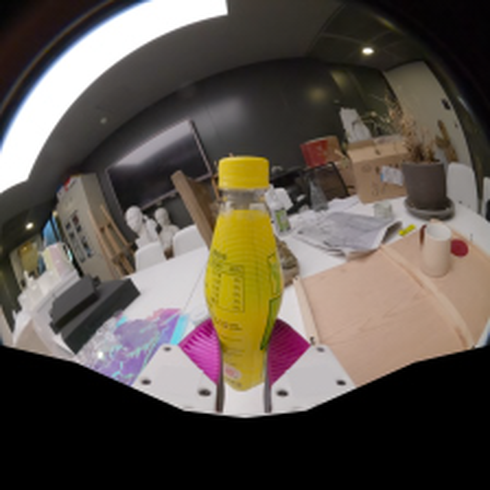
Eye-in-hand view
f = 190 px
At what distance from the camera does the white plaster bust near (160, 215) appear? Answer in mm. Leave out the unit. 2364
